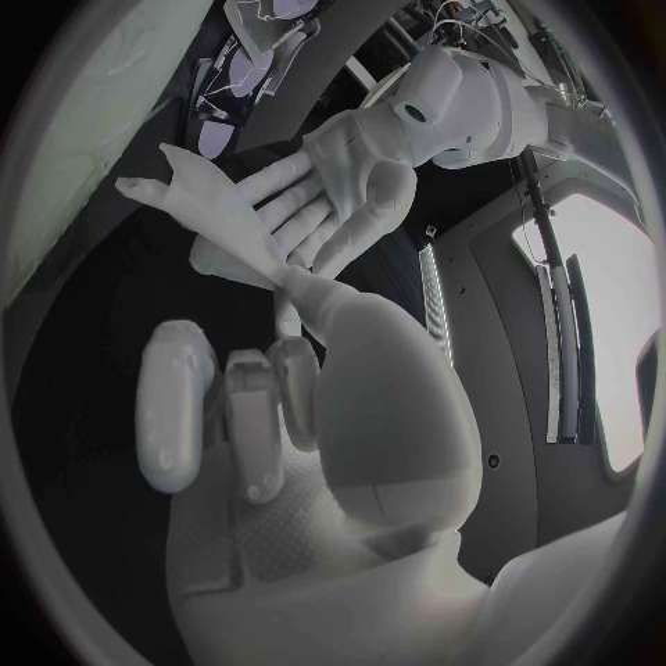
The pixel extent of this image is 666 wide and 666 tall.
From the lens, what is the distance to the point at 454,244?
77.90 inches

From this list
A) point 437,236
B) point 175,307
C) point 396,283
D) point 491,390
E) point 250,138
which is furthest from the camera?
point 437,236

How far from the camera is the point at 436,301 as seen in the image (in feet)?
6.325

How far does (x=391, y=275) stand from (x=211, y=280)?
1.447 metres

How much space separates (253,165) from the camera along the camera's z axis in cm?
73.2

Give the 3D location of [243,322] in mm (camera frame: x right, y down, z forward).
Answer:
(-265, -26, 554)

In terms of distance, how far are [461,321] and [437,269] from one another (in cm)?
79.7

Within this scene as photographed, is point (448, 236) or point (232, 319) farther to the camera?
point (448, 236)

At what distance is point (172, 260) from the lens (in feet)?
1.384

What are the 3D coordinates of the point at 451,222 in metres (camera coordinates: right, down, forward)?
(1.707, -1.218, 2.079)

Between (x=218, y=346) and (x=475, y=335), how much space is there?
1.848 metres

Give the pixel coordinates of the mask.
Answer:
(208,243)

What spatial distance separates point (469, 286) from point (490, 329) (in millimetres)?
503

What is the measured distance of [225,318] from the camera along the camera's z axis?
20.24 inches

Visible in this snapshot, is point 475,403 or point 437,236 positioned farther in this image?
point 437,236

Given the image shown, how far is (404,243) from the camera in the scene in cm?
214.3

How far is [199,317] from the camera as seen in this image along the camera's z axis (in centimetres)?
45.7

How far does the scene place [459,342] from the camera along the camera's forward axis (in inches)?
58.32
